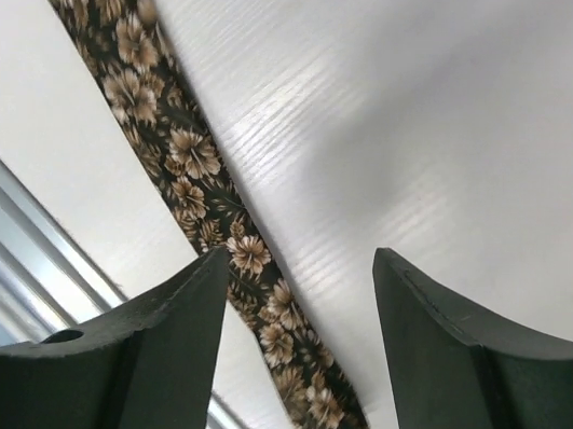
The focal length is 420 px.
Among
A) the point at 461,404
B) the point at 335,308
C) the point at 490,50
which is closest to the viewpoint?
the point at 461,404

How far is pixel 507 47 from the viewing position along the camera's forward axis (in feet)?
0.66

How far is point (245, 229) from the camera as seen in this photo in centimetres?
24.2

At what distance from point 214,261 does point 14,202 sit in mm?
199

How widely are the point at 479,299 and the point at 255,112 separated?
0.570 ft

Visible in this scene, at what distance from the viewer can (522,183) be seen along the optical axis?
0.711 feet

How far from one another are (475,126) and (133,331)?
0.663ft

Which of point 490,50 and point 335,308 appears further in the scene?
point 335,308

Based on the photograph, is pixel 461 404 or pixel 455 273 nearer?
pixel 461 404

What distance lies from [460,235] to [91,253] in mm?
232

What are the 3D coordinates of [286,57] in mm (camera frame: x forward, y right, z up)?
(222, 0, 86)

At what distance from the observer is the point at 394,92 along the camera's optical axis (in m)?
0.22

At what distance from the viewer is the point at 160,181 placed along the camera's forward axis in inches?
9.46

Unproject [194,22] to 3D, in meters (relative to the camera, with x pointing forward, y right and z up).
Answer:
(0.224, -0.050, 0.106)

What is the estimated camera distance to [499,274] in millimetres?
233

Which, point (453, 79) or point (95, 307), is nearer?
point (453, 79)

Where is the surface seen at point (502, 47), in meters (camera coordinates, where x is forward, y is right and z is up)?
(0.201, 0.110, 0.085)

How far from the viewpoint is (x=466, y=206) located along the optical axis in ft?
0.74

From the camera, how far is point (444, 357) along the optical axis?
0.08m

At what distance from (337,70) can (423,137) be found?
6.0cm

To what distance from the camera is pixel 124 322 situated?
0.274 feet

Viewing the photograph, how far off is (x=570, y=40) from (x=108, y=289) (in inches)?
11.97

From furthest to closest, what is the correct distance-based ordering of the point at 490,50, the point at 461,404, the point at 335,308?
the point at 335,308
the point at 490,50
the point at 461,404
